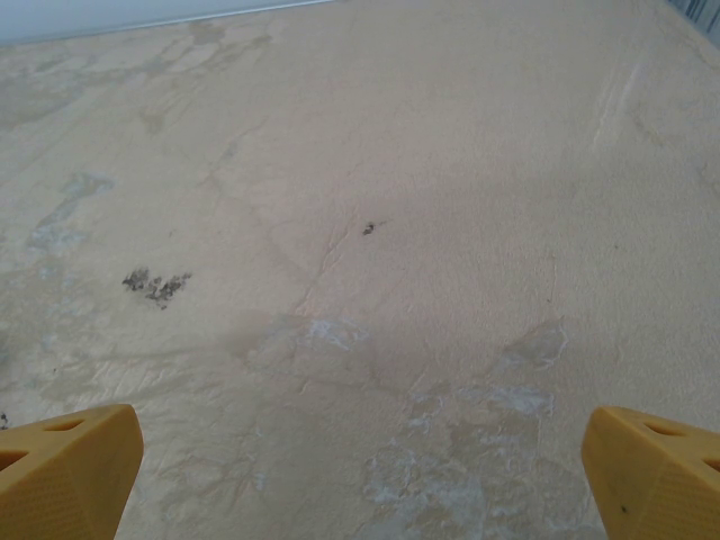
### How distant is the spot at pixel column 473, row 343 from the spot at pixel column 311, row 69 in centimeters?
22.4 centimeters

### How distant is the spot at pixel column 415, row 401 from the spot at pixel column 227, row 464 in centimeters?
6.8 centimeters

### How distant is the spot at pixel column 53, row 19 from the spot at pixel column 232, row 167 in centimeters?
32.9 centimeters

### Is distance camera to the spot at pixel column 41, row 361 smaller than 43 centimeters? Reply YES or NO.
YES

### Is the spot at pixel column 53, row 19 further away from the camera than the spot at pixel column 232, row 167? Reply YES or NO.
YES

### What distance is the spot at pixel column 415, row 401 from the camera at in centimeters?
15.6 centimeters

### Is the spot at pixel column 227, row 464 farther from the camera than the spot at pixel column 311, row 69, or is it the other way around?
the spot at pixel column 311, row 69

